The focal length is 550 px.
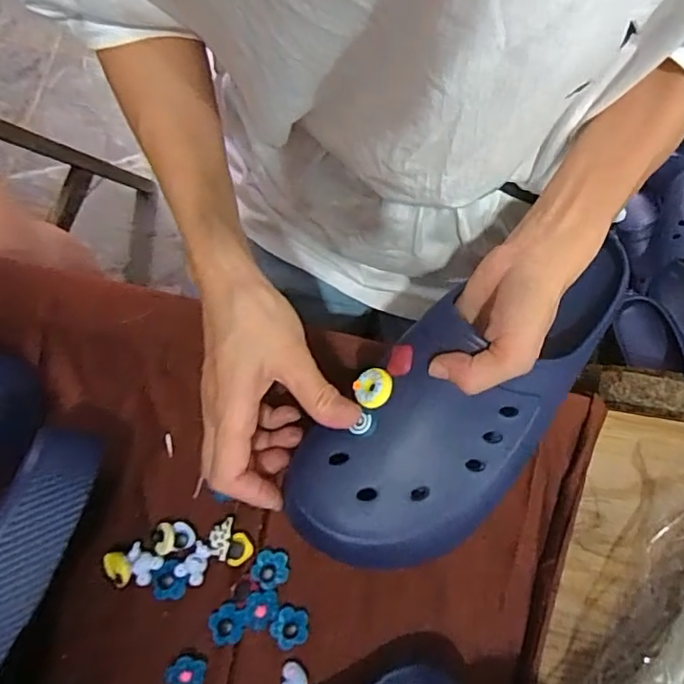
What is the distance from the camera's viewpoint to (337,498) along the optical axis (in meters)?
0.34

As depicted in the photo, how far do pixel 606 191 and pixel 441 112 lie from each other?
12.6 cm

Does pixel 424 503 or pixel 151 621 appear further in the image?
pixel 151 621

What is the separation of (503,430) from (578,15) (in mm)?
233

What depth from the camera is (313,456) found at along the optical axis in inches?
14.06

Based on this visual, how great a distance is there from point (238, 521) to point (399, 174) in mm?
274

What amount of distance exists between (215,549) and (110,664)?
0.10 metres

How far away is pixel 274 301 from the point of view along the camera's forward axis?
33.8cm

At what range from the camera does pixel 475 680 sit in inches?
15.67

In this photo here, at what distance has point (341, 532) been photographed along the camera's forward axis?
349 millimetres

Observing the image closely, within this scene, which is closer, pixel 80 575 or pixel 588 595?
pixel 588 595

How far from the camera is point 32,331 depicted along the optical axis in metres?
0.47

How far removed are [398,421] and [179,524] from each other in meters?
0.19

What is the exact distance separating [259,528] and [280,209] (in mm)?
286

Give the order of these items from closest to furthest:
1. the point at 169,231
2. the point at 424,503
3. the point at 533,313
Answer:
the point at 533,313 < the point at 424,503 < the point at 169,231

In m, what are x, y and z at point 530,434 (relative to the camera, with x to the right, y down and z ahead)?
(0.123, 0.058, 0.344)

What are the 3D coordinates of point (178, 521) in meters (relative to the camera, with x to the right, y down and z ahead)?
(-0.110, 0.124, 0.440)

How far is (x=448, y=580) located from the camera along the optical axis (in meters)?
0.41

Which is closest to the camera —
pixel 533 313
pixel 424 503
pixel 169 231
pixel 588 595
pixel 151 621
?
pixel 533 313

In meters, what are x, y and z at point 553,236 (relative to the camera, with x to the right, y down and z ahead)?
(0.128, -0.064, 0.308)

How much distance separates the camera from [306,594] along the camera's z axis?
42.3cm

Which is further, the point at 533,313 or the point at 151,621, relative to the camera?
the point at 151,621

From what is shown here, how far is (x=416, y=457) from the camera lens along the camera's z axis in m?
0.34
